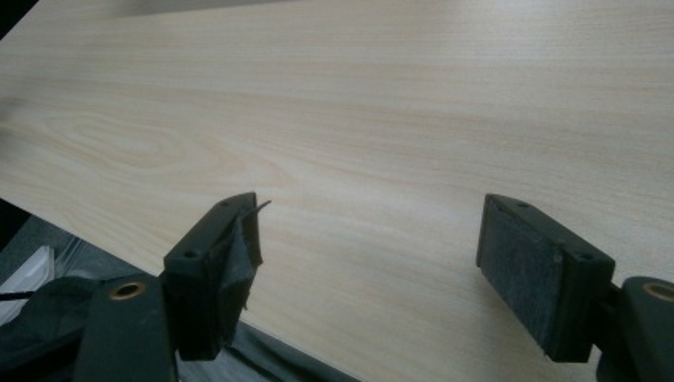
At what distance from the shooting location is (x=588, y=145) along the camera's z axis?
0.124 m

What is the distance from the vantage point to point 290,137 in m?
0.175

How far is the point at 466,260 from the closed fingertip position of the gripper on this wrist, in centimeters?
4.0

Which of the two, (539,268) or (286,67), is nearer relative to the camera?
(539,268)

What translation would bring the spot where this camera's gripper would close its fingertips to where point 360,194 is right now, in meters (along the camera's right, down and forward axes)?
(0.001, -0.005, 0.034)

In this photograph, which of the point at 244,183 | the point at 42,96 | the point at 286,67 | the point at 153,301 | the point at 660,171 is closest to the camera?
the point at 153,301

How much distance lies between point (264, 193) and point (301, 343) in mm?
74

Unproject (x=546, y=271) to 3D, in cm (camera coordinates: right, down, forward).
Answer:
(4.1, 1.6, 6.8)

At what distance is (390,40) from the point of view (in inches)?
7.19

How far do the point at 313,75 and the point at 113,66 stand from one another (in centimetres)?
19.1

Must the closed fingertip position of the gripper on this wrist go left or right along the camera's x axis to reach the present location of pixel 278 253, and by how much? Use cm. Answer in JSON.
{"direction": "left", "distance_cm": 3.3}

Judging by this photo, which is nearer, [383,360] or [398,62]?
[383,360]

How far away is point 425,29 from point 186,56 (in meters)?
0.167

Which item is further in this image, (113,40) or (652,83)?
(113,40)

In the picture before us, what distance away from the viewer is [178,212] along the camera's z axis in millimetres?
178

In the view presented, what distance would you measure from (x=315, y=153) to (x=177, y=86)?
0.423 ft

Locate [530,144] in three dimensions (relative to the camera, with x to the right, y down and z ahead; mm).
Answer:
(74, -18, 132)

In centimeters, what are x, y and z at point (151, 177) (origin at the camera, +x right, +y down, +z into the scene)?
(-10.6, -0.8, 19.8)

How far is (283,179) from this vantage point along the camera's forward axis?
0.164 m

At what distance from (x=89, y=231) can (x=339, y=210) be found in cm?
15.0

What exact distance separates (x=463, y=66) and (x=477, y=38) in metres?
0.017

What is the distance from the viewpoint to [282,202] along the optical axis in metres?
0.158

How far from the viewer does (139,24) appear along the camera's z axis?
0.295 metres

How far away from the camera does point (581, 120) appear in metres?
0.129

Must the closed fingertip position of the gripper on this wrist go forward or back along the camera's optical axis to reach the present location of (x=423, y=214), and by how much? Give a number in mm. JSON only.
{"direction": "forward", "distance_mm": 21}

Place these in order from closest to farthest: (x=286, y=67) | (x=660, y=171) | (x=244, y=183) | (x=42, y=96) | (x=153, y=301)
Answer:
(x=153, y=301) → (x=660, y=171) → (x=244, y=183) → (x=286, y=67) → (x=42, y=96)

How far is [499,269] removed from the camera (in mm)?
87
